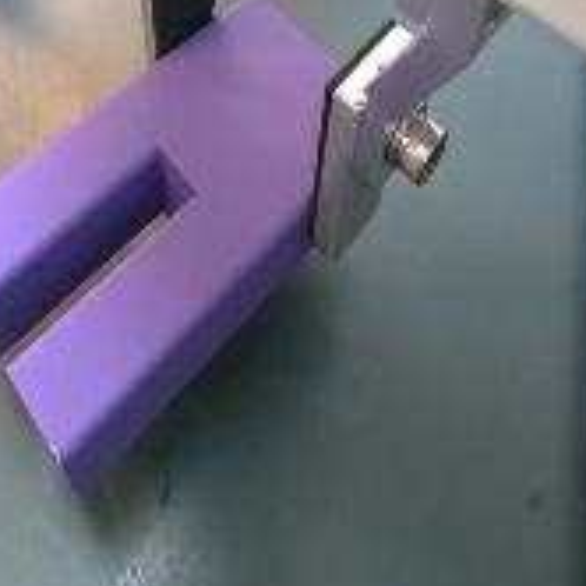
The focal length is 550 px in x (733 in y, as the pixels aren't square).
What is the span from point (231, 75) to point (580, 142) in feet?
0.440

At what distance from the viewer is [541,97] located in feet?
0.713

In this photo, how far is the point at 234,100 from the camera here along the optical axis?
14.9 cm

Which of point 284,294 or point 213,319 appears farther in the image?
point 284,294

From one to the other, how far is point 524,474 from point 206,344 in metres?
0.089

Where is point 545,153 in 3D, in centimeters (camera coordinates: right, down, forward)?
(9.0, -3.8, 20.5)

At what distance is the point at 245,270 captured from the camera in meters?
0.130

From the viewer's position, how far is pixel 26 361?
0.371 feet

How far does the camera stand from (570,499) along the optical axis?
155 millimetres

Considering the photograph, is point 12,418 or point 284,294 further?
point 284,294

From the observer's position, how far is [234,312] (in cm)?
13.4

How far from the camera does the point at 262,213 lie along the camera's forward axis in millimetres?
136

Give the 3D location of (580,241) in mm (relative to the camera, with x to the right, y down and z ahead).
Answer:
(93, -13, 190)

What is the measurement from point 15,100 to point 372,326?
13.5 cm

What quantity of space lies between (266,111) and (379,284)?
5.4 centimetres

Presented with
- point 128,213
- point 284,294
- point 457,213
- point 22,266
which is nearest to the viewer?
point 22,266

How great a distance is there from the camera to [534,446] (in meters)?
0.159

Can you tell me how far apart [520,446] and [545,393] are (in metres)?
0.016

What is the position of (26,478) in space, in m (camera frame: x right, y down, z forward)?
(-0.068, 0.035, 0.135)

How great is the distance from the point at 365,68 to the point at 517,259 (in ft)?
0.304

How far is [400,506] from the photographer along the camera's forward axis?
0.482 ft

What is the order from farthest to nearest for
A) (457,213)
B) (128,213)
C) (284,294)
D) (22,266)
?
(457,213) > (284,294) > (128,213) > (22,266)

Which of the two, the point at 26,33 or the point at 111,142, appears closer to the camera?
the point at 111,142
